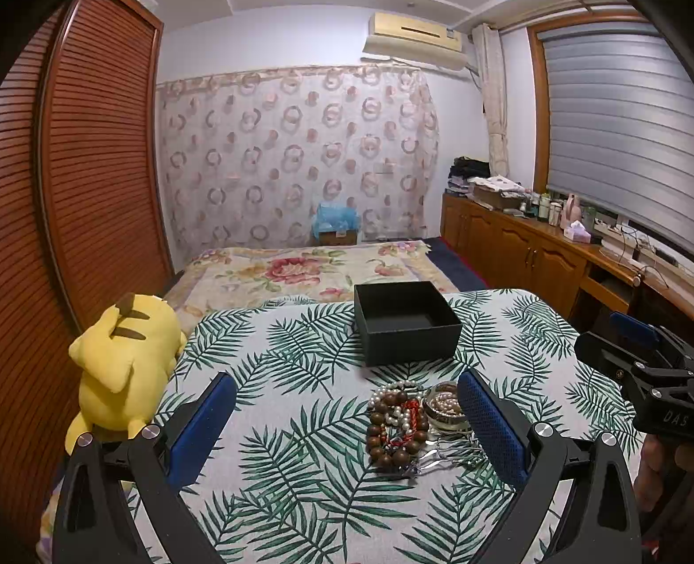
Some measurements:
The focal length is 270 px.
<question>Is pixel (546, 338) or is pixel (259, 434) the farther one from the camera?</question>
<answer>It would be pixel (546, 338).</answer>
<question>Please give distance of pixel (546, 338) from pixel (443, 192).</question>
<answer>The distance is about 2.20 meters.</answer>
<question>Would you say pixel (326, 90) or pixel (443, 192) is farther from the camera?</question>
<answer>Pixel (443, 192) is the farther one.</answer>
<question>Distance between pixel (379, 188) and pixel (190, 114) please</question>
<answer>Around 1.72 meters.</answer>
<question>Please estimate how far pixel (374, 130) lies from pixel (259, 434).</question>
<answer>approx 2.25 meters</answer>
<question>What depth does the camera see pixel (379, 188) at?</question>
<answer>Close to 2.19 meters.</answer>
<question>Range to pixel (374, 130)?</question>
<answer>Pixel (374, 130) sits about 1.97 meters away.</answer>
